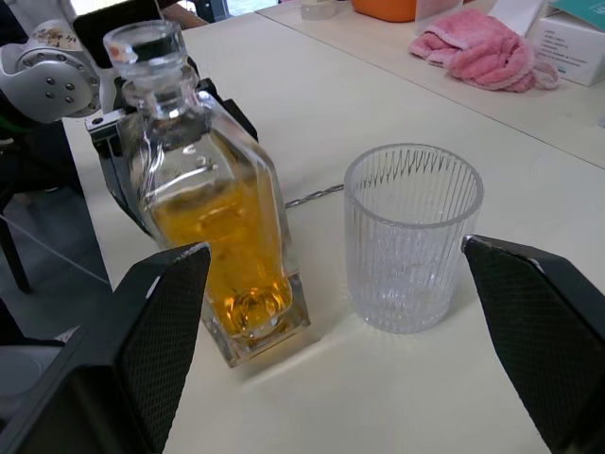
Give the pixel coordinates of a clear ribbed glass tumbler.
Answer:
(413, 236)

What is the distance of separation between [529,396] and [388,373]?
14.9 centimetres

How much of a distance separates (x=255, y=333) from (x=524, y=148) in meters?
0.310

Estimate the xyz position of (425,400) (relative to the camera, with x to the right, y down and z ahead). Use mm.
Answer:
(68, 98, 202)

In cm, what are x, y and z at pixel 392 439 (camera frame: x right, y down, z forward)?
(4.7, 11.2, 19.0)

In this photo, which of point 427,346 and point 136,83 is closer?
point 136,83

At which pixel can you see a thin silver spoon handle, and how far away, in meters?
[314, 195], 0.330 meters

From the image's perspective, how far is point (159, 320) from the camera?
6.8 centimetres

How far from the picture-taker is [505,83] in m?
0.421

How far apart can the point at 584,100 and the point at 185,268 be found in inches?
19.06

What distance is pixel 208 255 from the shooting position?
0.098 metres

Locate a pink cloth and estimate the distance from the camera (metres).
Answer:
[476, 52], 0.434 metres

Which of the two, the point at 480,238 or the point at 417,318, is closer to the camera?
the point at 480,238

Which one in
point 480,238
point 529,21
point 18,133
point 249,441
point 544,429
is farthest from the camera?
point 529,21

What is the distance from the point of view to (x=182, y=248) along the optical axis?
89 millimetres

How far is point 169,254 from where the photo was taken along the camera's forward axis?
0.082 m

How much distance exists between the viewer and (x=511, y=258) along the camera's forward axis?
0.080 meters

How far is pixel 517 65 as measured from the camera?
41.1 cm

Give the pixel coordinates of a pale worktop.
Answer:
(312, 104)

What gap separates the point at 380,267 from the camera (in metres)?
0.194

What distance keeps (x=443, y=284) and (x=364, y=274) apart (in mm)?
44
